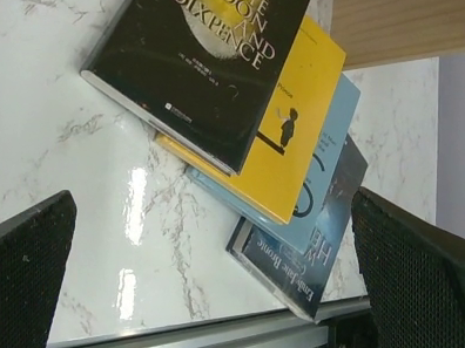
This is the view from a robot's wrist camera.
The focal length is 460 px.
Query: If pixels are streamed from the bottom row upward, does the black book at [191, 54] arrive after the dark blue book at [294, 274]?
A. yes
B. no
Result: A. yes
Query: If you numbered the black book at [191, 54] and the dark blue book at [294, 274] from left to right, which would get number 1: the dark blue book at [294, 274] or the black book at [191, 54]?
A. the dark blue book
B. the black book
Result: B. the black book
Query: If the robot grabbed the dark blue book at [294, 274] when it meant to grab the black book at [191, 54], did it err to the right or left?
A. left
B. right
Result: B. right
